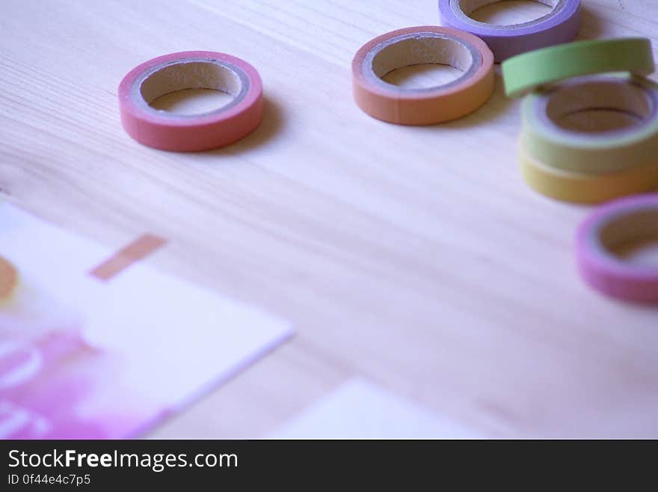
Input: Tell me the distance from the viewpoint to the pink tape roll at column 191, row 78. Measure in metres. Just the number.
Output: 0.464
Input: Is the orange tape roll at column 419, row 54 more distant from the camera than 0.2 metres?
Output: yes
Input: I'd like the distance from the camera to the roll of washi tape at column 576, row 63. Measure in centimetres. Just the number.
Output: 41.6
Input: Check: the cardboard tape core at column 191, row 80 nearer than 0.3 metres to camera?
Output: no
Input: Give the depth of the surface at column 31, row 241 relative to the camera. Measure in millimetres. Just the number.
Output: 413
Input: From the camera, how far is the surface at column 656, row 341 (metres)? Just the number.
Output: 0.374
